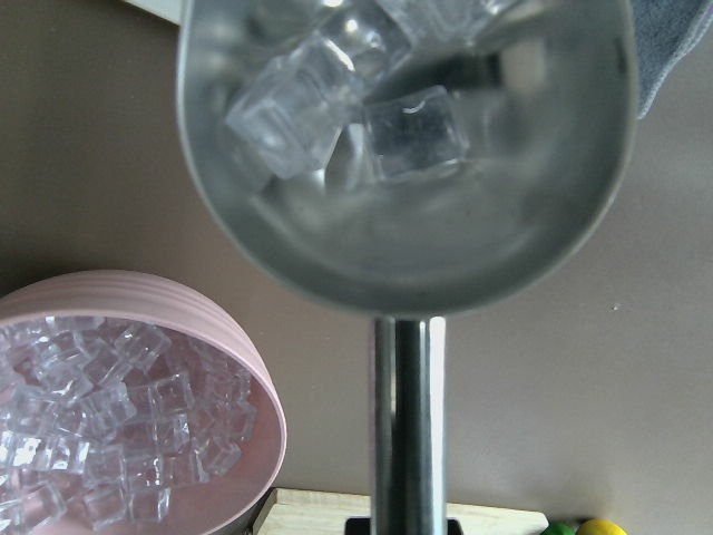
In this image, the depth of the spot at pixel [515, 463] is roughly 53.2 cm.
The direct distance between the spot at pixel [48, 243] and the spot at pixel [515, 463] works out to 46.7 cm.
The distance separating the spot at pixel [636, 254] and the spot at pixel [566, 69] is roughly 31.6 cm.
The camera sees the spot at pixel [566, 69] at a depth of 14.4 cm.
